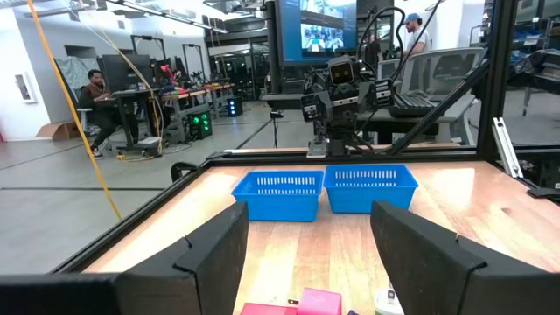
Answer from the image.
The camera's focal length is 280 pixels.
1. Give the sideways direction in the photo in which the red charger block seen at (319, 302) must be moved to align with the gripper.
Left
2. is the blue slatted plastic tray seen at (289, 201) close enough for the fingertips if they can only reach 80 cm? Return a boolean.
True
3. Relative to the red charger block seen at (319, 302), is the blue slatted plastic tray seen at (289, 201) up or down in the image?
Up
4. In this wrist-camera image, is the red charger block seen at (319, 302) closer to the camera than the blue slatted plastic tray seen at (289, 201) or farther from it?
Closer
